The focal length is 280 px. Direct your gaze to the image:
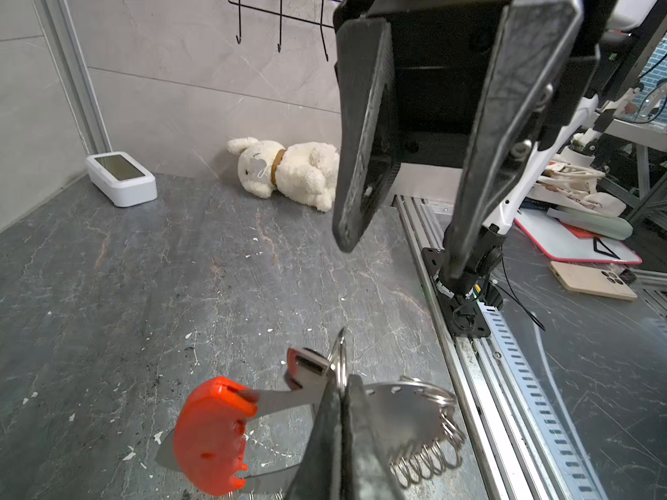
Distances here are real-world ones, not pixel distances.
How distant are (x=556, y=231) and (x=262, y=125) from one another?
0.809 meters

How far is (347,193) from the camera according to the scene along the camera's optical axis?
8.9 cm

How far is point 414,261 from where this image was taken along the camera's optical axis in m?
0.581

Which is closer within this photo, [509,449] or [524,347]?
[509,449]

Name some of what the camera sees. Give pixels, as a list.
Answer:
- keyring [404, 411]

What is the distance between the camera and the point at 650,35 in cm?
27.5

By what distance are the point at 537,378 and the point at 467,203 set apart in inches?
18.56

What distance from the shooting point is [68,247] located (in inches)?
18.33

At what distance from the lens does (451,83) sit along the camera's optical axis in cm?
11.4

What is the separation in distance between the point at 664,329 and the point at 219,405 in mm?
808

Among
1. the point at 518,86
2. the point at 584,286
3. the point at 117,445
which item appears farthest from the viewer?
the point at 584,286

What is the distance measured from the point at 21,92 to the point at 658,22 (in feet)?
2.983

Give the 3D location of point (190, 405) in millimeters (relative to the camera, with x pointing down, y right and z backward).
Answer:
(72, -71, -146)

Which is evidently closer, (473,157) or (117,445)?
(473,157)

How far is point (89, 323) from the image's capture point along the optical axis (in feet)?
1.248

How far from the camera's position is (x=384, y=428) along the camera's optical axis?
0.506ft

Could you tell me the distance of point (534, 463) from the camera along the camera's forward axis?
1.093ft

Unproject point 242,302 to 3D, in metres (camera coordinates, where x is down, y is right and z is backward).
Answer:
(0.073, -0.137, -0.438)
